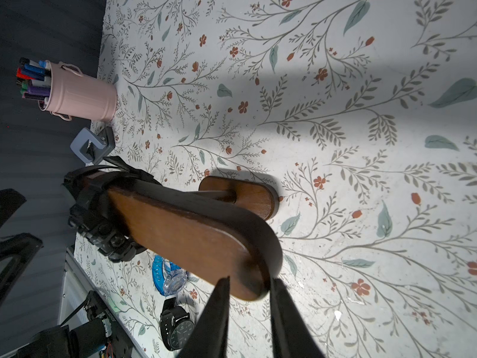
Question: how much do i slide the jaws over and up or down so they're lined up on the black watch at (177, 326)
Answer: Left 11.4 cm / down 24.2 cm.

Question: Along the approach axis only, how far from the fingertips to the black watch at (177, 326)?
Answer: Approx. 11.5 cm.

